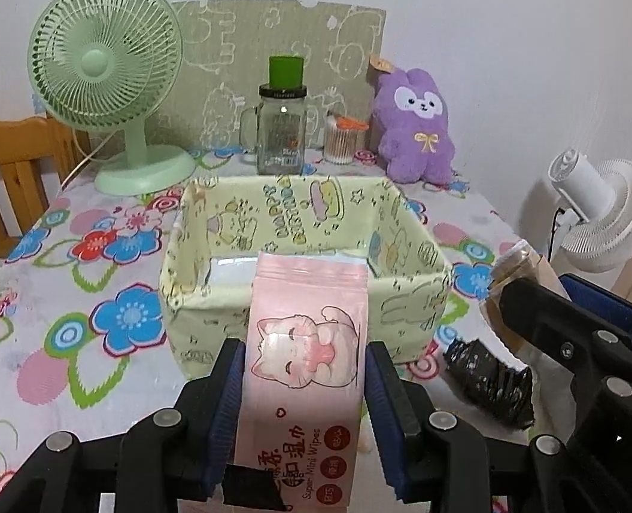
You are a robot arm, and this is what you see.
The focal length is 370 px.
Q: How far off is the crumpled black bag seen at [491, 382] from whoever took this picture, in cm? Leave out the unit.
A: 25.2
Q: Judging by depth only, is the cartoon cat seen at [304, 376] nearer to the viewer than the open yellow cartoon-print fabric box seen at [202, 308]? Answer yes or no.
A: yes
Q: which one closer to camera, the point at [69, 111] or the point at [406, 372]?
A: point at [406, 372]
Q: Estimate the distance that separates the cartoon cat seen at [304, 376] and the crumpled black bag seen at [491, 382]. [cm] Leave out the unit.
A: 20.6
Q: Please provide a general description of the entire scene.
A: A black gripper holds a pink package of wipes in front of a pale yellow, cartoon-print fabric box. Around the box are a green fan, a glass jar with a green lid, a purple plush toy and a crumpled black item. A white fan is also visible at the right.
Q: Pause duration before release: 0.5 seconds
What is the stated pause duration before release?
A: The stated pause duration before release is 0.5 seconds.
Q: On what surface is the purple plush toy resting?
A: A floral-patterned cloth covering
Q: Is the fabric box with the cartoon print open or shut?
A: Open at the top
